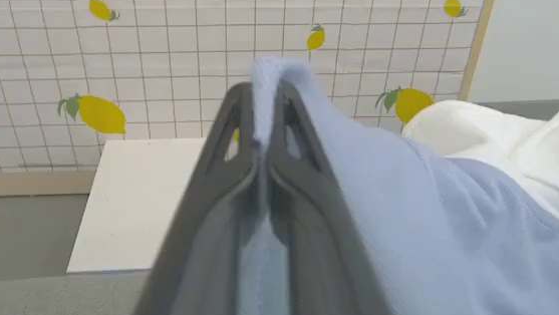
* **the surface at (9,187) z distance from camera:** 36.9 in.
* **est. distance the surface at (9,187) to the surface at (6,227):** 3.2 in.
* **distance the surface at (27,226) to the surface at (219,70):** 18.2 in.
* **the surface at (520,96) or the surface at (27,226) nearer camera:** The surface at (27,226).
* **the surface at (495,63) observed depth:** 43.3 in.
* **camera-to-surface at (6,227) distance:** 35.6 in.
* **the surface at (520,96)–the surface at (544,275) distance:** 41.6 in.
